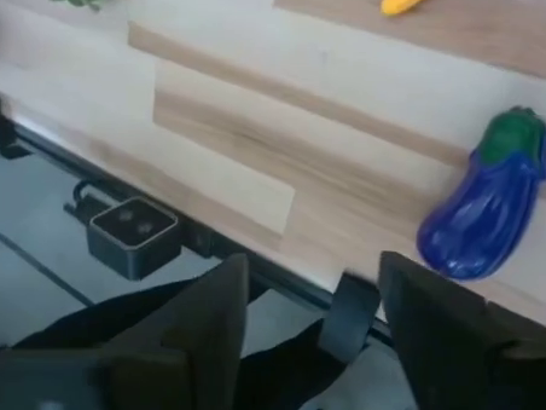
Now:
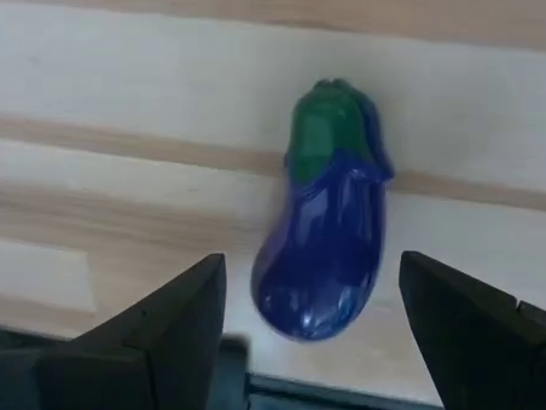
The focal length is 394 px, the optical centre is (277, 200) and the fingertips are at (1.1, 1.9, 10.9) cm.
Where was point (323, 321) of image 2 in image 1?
[463, 267]
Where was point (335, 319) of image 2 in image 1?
[470, 271]
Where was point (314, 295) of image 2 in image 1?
[463, 251]
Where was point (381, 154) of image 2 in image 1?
[544, 162]
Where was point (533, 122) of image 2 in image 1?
out of view
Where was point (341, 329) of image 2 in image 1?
[471, 279]
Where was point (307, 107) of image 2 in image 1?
[501, 121]
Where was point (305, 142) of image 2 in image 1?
[493, 142]
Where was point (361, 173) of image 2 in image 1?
[530, 170]
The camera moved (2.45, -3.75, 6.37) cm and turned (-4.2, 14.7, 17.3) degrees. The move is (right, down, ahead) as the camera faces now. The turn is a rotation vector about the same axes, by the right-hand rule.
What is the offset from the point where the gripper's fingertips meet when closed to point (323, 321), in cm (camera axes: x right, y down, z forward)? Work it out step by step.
Match in image 1: (463, 267)
Lens distortion: small
With the camera's turn undone = (463, 267) rotated by (4.2, -14.7, -17.3) degrees = (357, 195)
Parallax in y = 195 - 321 = -126 px
Pixels from centre = 195 - 200 = -5 px
Depth = (focal length * move down - pixels from centre * move ahead) / parallax = (394 * (-3.75) - (-5) * 6.37) / (-126) = (-1477.5 - (-31.85)) / (-126) = -1445.65 / (-126) = 11.5 cm
Right of the camera = (x - centre x) * depth / focal length = (323 - 277) * 11.5 / 394 = 1.3 cm
Down from the camera = (y - centre y) * depth / focal length = (321 - 200) * 11.5 / 394 = 3.5 cm
Offset = (right, down, depth) - fingertips = (1.3, 3.5, 11.5) - (1.1, 1.9, 10.9) = (0.2, 1.6, 0.6) cm
Between the fingers? maybe
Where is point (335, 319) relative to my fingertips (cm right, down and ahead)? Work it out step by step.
Match in image 1: (470, 271)
Lens distortion: small
With the camera's turn undone = (470, 271) rotated by (4.2, -14.7, -17.3) degrees = (364, 196)
Parallax in y = 196 - 319 = -123 px
Pixels from centre = 196 - 200 = -4 px
Depth = (focal length * move down - pixels from centre * move ahead) / parallax = (394 * (-3.75) - (-4) * 6.37) / (-123) = (-1477.5 - (-25.48)) / (-123) = -1452.02 / (-123) = 11.8 cm
Right of the camera = (x - centre x) * depth / focal length = (335 - 277) * 11.8 / 394 = 1.7 cm
Down from the camera = (y - centre y) * depth / focal length = (319 - 200) * 11.8 / 394 = 3.6 cm
Offset = (right, down, depth) - fingertips = (1.7, 3.6, 11.8) - (1.1, 1.9, 10.9) = (0.6, 1.7, 0.9) cm
Between the fingers? no
